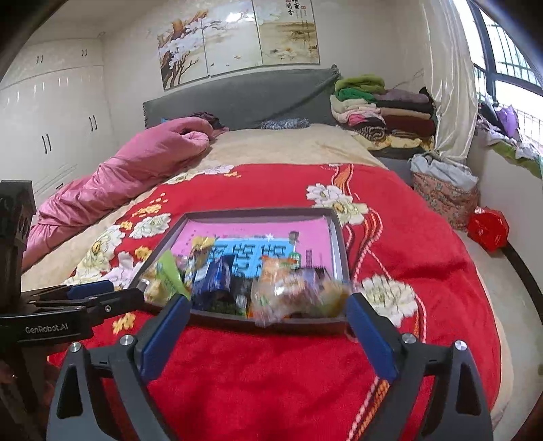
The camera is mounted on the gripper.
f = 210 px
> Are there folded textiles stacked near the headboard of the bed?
Yes, there is a stack of folded textiles beside the headboard.
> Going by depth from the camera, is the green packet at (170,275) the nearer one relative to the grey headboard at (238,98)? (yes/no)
yes
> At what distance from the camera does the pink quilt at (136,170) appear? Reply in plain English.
I'd say 67.5 centimetres.
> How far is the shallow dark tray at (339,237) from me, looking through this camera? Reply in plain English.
I'd say 30.2 centimetres.
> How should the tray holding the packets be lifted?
It should be held by opposite sides and kept level so that the packets do not slide out.
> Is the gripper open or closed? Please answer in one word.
Open
